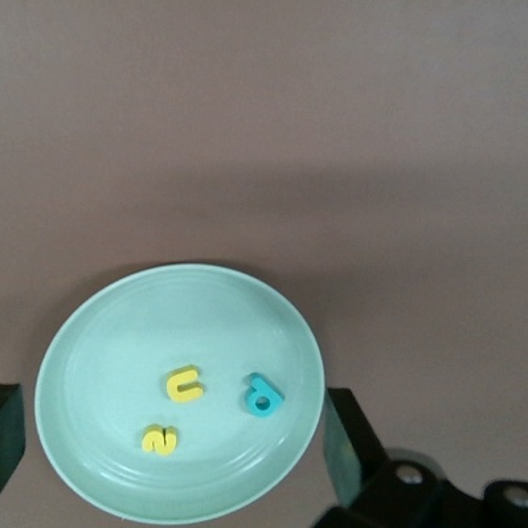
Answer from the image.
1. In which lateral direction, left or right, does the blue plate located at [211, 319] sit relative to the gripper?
Right
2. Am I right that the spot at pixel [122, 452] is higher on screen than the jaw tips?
No
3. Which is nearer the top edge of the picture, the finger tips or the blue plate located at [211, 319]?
The blue plate located at [211, 319]
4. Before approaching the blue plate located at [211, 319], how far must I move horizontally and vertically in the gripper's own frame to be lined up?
0.012m right and 0.039m down
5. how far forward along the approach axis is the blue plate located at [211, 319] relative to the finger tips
0.196m
